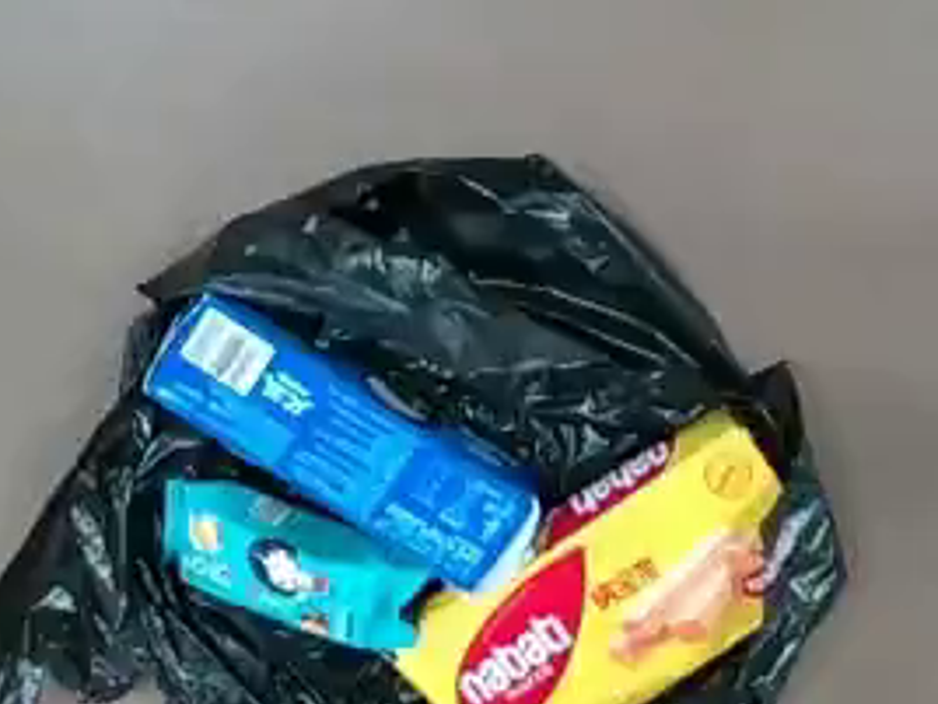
If you extend the line from the yellow snack packet located at (x=642, y=586) through the blue snack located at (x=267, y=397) beyond the blue snack, does it keep heading right or left horizontally?
Options: right | left

left

Suppose the frame gets spun around a half turn. Would the yellow snack packet located at (x=642, y=586) then be to the right or left of the blue snack?
Options: left | right

left

Cutting the print down the middle and keeping only the right piece, would you still have most of the small teal packet located at (x=253, y=551)?
Options: no | yes

no

Someone directly behind the camera, looking where it looks, wants to face the small teal packet located at (x=253, y=551). Should they turn right or left?
Options: left | right

left

